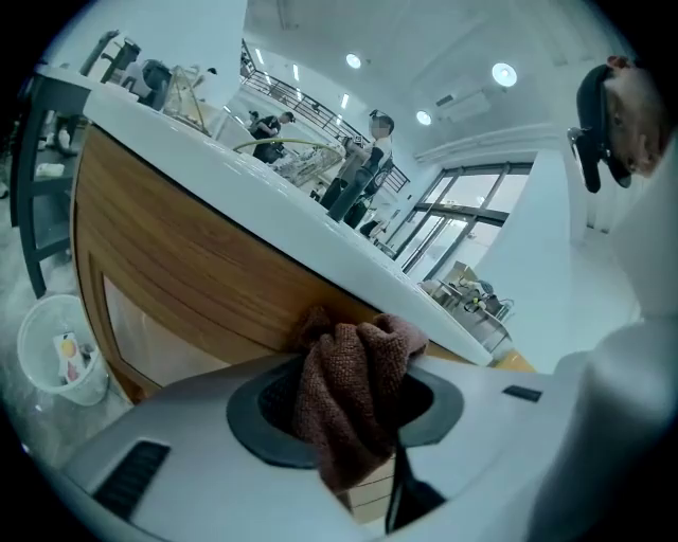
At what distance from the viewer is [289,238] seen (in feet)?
0.248

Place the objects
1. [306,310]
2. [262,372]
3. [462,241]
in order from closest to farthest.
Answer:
1. [262,372]
2. [306,310]
3. [462,241]

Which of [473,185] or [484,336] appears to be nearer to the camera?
[484,336]

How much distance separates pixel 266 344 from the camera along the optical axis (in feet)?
0.344

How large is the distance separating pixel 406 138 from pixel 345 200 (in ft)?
21.454

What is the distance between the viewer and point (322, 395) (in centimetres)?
7.5

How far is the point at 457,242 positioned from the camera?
3.017 m

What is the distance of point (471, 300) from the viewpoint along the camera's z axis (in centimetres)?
143.5

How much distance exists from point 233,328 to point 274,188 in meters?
0.094

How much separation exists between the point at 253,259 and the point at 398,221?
5.891 m

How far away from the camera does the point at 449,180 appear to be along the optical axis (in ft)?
13.529

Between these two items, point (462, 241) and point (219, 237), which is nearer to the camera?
point (219, 237)

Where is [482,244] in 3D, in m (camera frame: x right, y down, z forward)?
(2.787, -0.514, 2.514)

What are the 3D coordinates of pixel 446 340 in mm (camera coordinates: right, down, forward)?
(104, 69, 133)

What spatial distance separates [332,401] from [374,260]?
0.083m

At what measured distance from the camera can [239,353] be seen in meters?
0.106

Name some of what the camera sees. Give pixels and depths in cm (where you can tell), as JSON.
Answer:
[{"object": "wooden cabinet", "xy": [181, 266]}, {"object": "brown cloth", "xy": [351, 391], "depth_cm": 7.5}]

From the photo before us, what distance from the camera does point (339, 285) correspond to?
0.091 m
